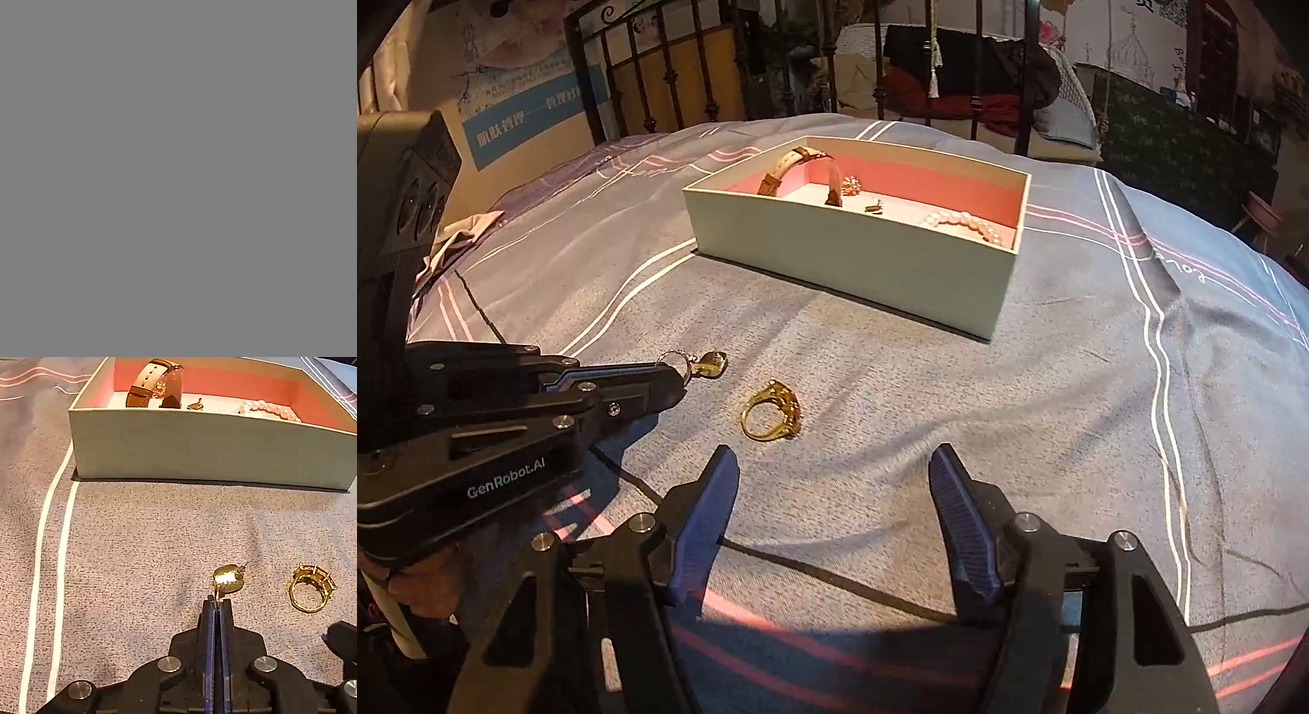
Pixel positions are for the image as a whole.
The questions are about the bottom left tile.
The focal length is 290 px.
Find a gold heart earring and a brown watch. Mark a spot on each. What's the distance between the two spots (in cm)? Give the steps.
Gold heart earring: at (229, 578), depth ≈ 13.8 cm
Brown watch: at (148, 383), depth ≈ 17.4 cm
Difference in the image plane ≈ 13.5 cm
Depth difference = 17.4 − 13.8 = 3.6 cm
Straight-line distance = √(difference in the image plane² + depth difference²) = √(13.5² + 3.6²) = 14.0 cm
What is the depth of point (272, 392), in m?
0.285
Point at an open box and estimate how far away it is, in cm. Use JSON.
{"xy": [218, 453], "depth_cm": 17.0}
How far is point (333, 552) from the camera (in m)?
0.161
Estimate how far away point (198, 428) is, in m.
0.156
